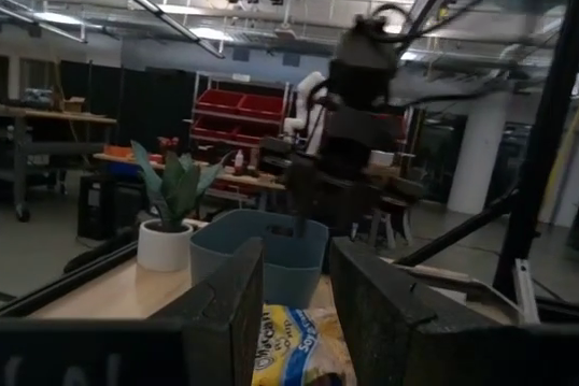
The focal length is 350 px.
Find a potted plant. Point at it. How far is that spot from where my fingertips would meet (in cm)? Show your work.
Where the fingertips would meet: at (303, 256), depth ≈ 11.0 cm
Potted plant: at (175, 190), depth ≈ 63.0 cm
Ahead = object depth - fingertip depth = 63.0 - 11.0 = 52.0 cm
Right of the fingertips ≈ -18.1 cm
Down from the fingertips ≈ -2.8 cm
Distance = √(ahead² + right² + down²) = √(52.0² + (-18.1)² + (-2.8)²) = 55.1 cm
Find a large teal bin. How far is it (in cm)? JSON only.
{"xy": [293, 253], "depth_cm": 67.3}
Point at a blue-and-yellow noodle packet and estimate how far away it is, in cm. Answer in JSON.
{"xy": [302, 355], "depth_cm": 31.1}
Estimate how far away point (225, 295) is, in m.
0.07
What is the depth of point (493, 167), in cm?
454.5
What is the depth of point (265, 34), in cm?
455.5
